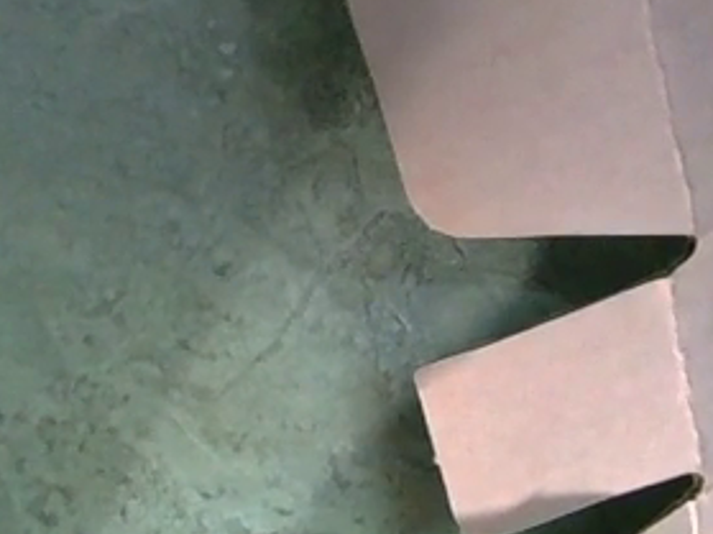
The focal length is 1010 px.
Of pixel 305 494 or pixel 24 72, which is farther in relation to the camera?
pixel 305 494

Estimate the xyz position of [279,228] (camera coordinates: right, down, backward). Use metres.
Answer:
(-0.008, -0.004, -0.098)

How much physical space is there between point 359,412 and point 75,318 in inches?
1.37

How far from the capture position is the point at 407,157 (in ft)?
0.30

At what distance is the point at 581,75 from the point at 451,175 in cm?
1.6

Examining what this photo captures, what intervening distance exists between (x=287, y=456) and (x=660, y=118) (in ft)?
0.17

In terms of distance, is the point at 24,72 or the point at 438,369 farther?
the point at 438,369

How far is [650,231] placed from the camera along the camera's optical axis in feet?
0.34

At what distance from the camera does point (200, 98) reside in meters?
0.09

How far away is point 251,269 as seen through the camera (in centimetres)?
9.7

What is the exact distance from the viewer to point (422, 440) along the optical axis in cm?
11.6

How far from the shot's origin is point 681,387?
110 mm

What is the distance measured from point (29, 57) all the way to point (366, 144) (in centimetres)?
3.5

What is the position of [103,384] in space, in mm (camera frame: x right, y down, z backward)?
(-23, 11, -91)

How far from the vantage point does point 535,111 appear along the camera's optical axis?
9.5cm

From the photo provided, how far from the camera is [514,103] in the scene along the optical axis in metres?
0.09

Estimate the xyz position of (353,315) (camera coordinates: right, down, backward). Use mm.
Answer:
(0, 5, -106)

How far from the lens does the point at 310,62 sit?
0.315 feet

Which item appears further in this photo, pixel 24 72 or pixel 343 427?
pixel 343 427

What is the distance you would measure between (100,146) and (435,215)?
31 mm
